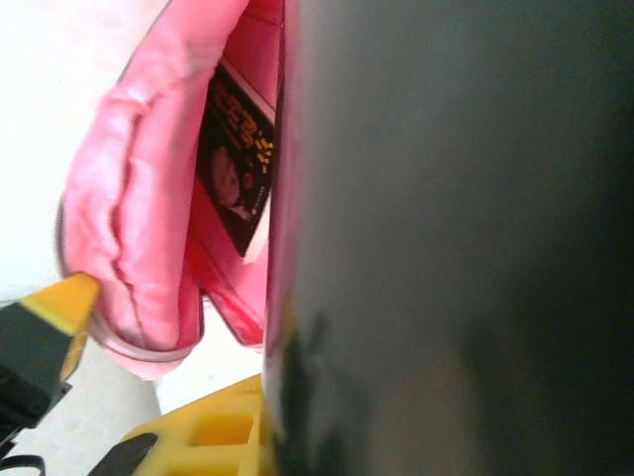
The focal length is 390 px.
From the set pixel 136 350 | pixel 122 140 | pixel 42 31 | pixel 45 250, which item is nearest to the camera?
pixel 122 140

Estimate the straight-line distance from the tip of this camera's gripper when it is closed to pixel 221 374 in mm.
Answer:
538

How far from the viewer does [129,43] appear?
491 millimetres

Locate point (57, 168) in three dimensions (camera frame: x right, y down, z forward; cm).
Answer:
(-39.9, -11.2, 59.6)

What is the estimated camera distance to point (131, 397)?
0.865 meters

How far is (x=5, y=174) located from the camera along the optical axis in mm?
562

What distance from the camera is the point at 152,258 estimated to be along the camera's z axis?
243 millimetres

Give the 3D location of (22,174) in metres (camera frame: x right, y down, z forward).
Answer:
(-0.438, -0.099, 0.575)

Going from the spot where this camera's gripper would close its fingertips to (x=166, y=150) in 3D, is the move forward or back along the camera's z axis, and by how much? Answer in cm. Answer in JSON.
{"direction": "forward", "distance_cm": 13.0}

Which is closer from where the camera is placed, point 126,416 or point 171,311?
point 171,311

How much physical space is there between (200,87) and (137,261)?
0.365 ft

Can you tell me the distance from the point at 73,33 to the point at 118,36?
0.048 metres

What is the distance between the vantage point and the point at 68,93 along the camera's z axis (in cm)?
50.8

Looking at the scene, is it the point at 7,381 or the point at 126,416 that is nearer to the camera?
the point at 7,381

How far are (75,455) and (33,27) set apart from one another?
755 mm

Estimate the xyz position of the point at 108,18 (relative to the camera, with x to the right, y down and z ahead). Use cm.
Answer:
(-24.6, -26.3, 45.7)

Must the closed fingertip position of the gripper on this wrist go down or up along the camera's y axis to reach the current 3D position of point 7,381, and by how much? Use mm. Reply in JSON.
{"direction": "down", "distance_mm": 42}

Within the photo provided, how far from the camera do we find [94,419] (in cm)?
80.9

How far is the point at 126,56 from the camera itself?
0.502m

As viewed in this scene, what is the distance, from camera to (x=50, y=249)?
0.745 m

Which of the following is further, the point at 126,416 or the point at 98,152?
the point at 126,416

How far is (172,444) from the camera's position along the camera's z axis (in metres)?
0.060

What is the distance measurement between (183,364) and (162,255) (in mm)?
525

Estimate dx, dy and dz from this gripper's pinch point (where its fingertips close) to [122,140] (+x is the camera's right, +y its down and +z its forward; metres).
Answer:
(-0.108, -0.091, 0.121)

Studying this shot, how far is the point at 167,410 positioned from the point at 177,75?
0.762m

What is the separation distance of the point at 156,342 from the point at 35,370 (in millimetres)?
71

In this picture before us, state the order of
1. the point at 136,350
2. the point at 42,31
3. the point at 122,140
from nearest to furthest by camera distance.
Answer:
the point at 122,140 → the point at 136,350 → the point at 42,31
